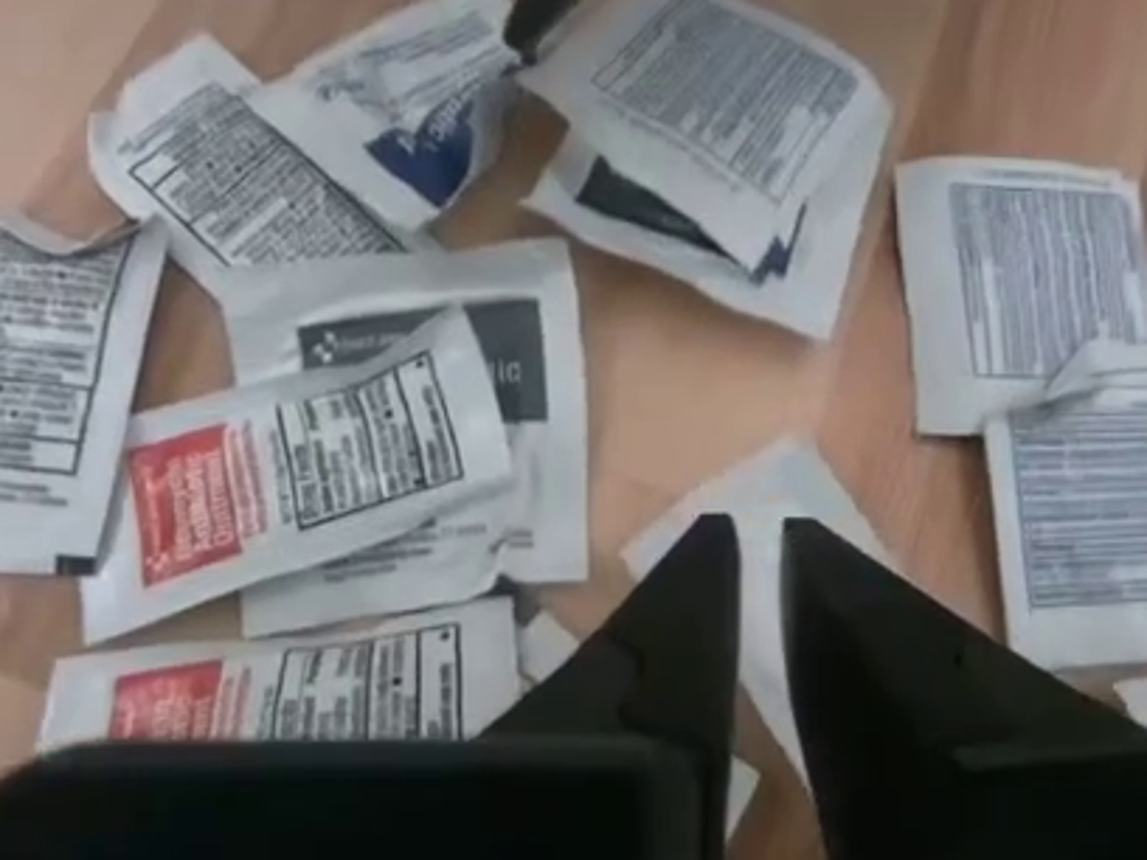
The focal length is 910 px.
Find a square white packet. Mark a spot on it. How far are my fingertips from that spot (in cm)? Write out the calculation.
Where the fingertips would meet: pixel (760, 552), depth ≈ 10.9 cm
Square white packet: pixel (411, 678), depth ≈ 12.0 cm
Ahead = object depth - fingertip depth = 12.0 - 10.9 = 1.1 cm
Right of the fingertips ≈ -4.5 cm
Down from the fingertips ≈ 1.9 cm
Straight-line distance = sqrt(ahead^2 + right^2 + down^2) = sqrt(1.1^2 + (-4.5)^2 + 1.9^2) = 5.0 cm
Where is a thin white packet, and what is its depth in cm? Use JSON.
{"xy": [18, 392], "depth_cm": 13.1}
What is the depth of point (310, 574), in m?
0.126
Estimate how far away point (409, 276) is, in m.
0.138
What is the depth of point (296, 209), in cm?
14.3
